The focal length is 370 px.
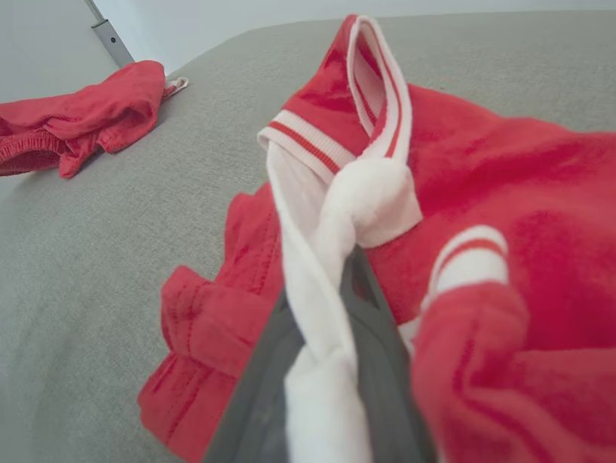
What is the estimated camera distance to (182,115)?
1.163 feet

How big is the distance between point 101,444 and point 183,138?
226 millimetres

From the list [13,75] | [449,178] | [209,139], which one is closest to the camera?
[449,178]

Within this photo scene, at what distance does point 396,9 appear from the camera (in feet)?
1.771

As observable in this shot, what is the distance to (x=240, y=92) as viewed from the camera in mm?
341

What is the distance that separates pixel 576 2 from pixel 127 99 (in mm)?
490

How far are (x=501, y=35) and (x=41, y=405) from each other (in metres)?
0.380

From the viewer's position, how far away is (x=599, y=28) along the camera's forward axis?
0.234 metres

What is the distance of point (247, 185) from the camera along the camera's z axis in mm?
234

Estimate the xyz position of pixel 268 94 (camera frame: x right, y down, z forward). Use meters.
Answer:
(-0.032, -0.114, 0.315)

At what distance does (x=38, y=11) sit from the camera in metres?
0.850

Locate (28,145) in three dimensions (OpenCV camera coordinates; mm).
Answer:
(-260, -80, 367)

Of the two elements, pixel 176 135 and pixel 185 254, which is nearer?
pixel 185 254

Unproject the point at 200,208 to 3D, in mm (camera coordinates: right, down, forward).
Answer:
(-67, -15, 240)

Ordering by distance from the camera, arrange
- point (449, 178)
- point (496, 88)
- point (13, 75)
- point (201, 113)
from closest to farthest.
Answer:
point (449, 178), point (496, 88), point (201, 113), point (13, 75)

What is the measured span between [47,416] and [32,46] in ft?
3.128

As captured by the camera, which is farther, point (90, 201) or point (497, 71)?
point (90, 201)

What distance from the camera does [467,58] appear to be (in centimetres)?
25.1

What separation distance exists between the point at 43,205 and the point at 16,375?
179 millimetres

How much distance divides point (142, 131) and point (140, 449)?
0.277 m

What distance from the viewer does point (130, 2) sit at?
0.941 meters

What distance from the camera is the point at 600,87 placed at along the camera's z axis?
0.183m
